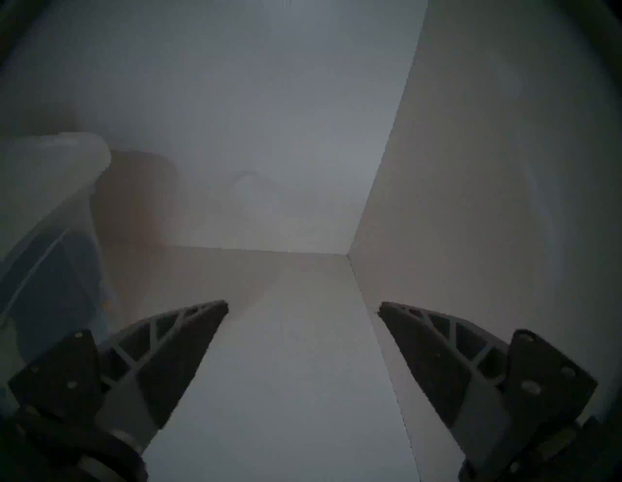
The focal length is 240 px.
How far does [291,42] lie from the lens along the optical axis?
26.6 centimetres

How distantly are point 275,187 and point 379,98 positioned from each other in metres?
0.207

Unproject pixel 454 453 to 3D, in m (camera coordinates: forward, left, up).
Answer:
(0.180, -0.146, -0.213)

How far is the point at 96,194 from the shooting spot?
1.172 ft

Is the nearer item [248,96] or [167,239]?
[248,96]

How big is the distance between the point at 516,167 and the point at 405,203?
158 millimetres

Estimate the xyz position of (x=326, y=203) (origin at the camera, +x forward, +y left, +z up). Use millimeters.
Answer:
(423, -35, 63)

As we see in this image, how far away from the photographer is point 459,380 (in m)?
0.061

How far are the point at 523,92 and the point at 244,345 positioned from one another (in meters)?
0.404

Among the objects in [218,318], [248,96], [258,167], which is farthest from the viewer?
[258,167]

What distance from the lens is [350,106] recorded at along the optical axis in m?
0.324

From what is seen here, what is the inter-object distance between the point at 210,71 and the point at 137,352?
0.336 m

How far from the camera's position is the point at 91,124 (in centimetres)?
28.7

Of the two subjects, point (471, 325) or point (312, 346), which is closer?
point (471, 325)

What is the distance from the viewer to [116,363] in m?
0.059

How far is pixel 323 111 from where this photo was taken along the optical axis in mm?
326

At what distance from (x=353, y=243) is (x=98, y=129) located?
1.572ft

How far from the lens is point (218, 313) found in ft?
0.326

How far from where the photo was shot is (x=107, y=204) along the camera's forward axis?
37.2cm

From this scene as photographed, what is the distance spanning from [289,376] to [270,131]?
338 mm

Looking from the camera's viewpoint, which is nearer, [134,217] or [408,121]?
[408,121]

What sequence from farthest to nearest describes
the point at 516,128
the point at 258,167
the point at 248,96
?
the point at 258,167 > the point at 248,96 > the point at 516,128

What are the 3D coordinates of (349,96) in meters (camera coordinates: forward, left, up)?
(0.315, -0.059, 0.199)
